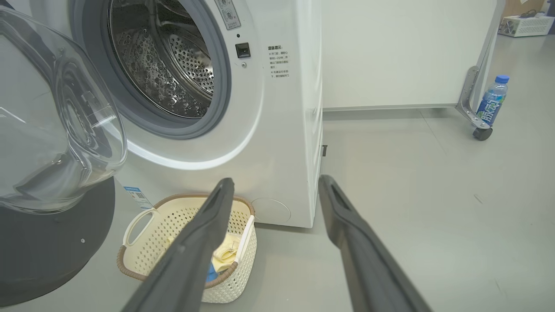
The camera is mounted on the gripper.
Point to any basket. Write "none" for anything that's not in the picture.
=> (142, 260)
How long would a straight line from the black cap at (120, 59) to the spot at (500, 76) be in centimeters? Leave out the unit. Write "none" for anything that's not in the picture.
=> none
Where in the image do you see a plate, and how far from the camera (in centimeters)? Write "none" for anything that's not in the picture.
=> none
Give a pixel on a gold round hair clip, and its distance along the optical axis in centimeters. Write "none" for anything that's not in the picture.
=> none
